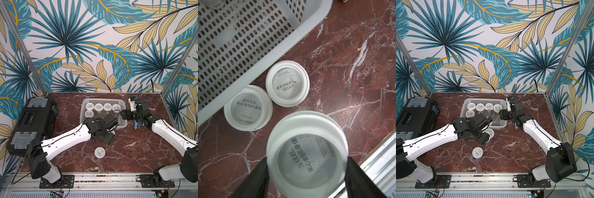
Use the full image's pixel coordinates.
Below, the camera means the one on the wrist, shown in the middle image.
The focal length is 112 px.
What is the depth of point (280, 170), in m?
0.090
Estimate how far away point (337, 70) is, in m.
0.260
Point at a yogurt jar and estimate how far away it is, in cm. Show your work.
Pixel: (308, 153)
Opposite edges: (266, 154), (348, 154)
Apparent size = 348 - 266 = 82 px
True size: about 6.3 cm
Distance from the camera = focal length * true size / apparent size = 112 * 6.3 / 82 = 8.6 cm
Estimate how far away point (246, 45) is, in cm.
23.9
